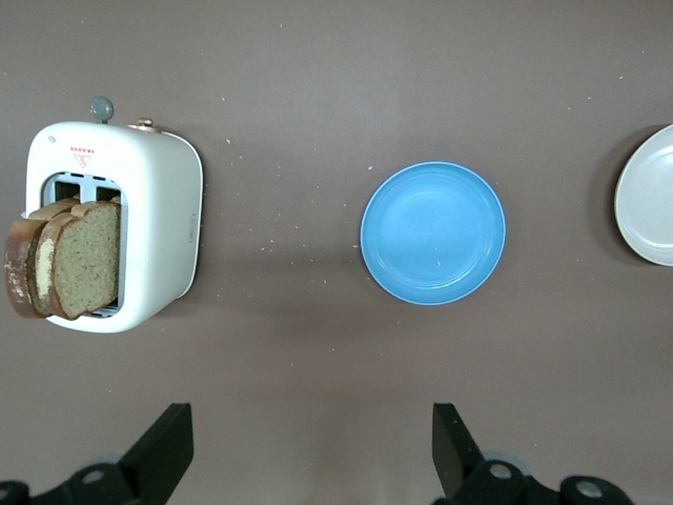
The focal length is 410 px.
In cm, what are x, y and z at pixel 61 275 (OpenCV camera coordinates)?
(-25.1, 1.6, 36.5)

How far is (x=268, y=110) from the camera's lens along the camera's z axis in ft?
1.791

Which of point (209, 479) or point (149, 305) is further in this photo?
point (209, 479)

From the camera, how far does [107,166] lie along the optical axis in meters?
0.404

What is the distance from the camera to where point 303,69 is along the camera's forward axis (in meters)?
0.535

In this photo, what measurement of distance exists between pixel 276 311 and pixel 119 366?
263mm

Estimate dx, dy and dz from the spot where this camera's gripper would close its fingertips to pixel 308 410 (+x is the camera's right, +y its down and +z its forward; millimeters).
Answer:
(-39, 181, 479)

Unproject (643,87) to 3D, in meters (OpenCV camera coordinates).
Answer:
(0.404, -0.226, 0.539)

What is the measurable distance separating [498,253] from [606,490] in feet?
1.646

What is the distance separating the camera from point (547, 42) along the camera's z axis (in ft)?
1.731

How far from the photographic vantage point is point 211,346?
24.38 inches

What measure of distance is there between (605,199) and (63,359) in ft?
2.751

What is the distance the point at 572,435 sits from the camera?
2.138ft

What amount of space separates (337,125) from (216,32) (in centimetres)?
19.6

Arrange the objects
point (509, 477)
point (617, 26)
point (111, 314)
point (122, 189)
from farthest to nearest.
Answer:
point (617, 26)
point (111, 314)
point (122, 189)
point (509, 477)

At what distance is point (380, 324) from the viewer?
24.07 inches

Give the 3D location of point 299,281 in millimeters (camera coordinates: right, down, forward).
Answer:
(-60, 36, 597)

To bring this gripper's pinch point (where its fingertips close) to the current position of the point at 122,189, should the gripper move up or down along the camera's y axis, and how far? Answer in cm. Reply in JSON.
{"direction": "up", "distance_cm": 13.0}

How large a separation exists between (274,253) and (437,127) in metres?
0.285

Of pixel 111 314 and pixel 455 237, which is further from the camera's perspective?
pixel 455 237

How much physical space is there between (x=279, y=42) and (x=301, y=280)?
0.322 meters

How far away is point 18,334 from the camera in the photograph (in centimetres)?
61.5

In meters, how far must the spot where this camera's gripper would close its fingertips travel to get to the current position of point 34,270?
0.333

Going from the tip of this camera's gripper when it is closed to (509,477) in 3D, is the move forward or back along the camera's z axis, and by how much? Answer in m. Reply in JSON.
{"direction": "back", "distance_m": 0.064}

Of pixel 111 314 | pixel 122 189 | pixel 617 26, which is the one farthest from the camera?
pixel 617 26

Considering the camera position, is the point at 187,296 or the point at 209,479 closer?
the point at 187,296

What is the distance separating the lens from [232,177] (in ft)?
1.851
